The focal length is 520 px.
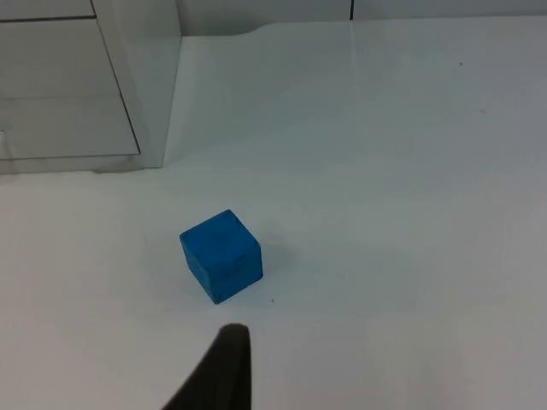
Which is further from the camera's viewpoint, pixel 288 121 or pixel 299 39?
pixel 299 39

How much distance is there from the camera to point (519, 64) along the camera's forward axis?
0.642 metres

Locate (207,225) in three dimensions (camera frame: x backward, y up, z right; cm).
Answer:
(-43.5, -0.5, -5.5)

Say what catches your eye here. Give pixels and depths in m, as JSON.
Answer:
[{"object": "blue block", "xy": [220, 254], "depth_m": 0.416}]

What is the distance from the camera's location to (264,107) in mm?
611

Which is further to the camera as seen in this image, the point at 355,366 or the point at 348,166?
the point at 348,166

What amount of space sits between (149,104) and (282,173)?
148 mm

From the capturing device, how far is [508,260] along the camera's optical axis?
18.13 inches

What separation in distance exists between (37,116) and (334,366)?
352mm

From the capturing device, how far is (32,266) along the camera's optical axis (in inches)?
18.83

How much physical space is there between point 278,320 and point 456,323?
14.4 cm

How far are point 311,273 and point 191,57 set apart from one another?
0.370 m

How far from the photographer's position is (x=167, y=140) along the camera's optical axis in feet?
1.905

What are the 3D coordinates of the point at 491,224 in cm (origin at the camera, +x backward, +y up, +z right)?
(-48.7, -0.4, 20.3)

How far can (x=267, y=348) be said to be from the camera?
41.6 centimetres

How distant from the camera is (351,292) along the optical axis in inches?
17.57

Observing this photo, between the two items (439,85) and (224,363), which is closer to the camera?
(224,363)

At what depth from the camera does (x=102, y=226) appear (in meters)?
0.505
